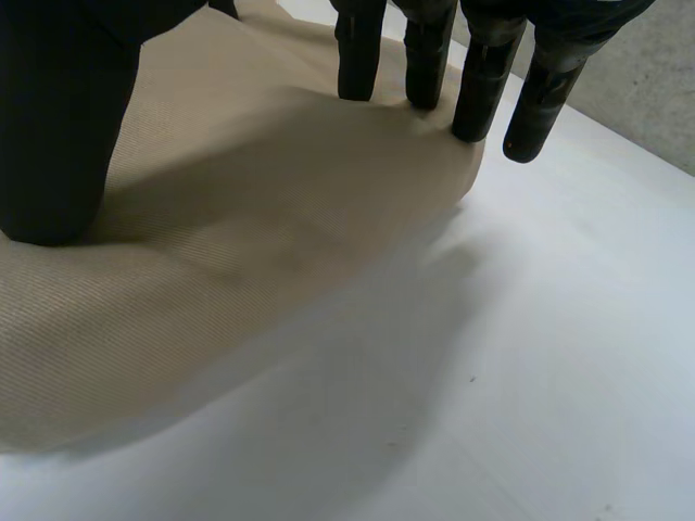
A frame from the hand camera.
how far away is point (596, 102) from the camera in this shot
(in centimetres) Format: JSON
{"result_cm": 53.8}
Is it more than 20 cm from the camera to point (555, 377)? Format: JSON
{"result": true}
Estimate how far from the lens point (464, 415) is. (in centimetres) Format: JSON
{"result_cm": 23.3}
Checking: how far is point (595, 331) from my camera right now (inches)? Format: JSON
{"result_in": 11.4}
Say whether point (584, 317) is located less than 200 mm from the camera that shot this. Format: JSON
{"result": false}
